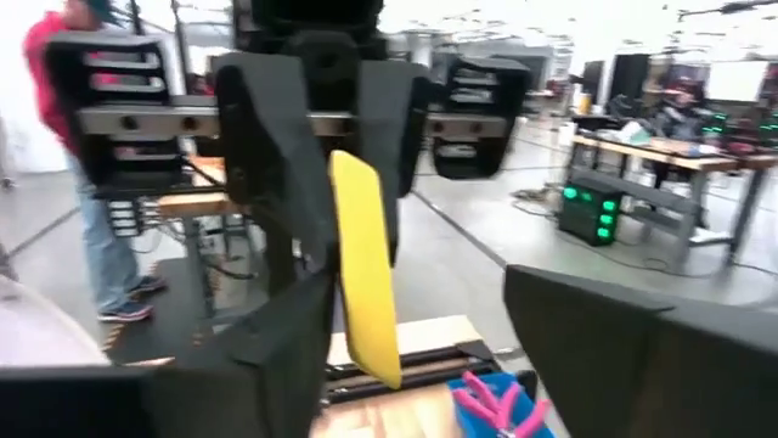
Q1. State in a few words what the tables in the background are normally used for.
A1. Holding equipment and working on

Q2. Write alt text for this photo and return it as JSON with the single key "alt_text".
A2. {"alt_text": "Close view of black robotic gripper parts and a flat yellow object, with a pink-handled tool in a blue container below and a bright workshop with tables and people in the background."}

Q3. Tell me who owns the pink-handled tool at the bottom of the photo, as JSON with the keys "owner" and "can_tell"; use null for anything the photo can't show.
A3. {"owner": null, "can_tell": false}

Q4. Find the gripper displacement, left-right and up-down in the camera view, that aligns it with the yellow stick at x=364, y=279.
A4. Left: 1.6 centimetres and up: 0.5 centimetres

